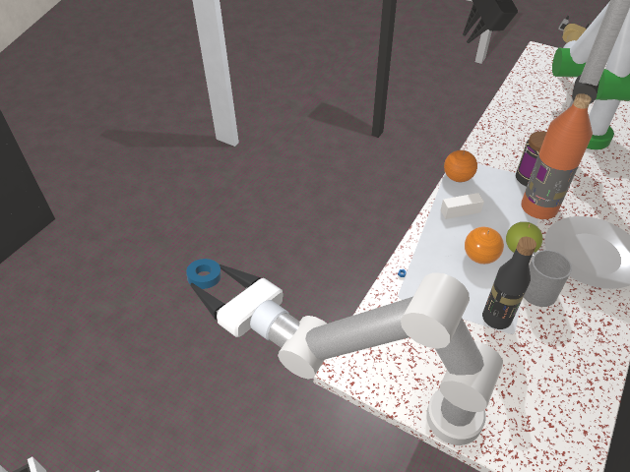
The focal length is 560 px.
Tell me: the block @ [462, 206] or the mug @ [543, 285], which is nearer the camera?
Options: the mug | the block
the mug
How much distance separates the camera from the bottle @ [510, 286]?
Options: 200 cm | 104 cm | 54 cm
104 cm
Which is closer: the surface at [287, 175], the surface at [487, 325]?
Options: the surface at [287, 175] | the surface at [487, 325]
the surface at [487, 325]
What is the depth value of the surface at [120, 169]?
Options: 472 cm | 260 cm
260 cm
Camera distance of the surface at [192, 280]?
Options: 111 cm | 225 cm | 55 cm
111 cm
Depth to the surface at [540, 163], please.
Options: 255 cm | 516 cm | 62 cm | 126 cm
126 cm
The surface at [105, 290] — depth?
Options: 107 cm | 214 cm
214 cm
